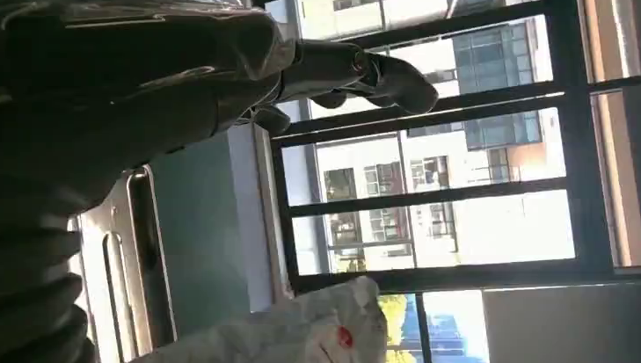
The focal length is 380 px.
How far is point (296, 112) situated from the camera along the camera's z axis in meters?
2.48

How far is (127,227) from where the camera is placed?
35.8cm

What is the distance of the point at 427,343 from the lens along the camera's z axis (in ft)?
7.04

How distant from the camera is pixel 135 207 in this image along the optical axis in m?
0.37

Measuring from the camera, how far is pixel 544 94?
2045 mm
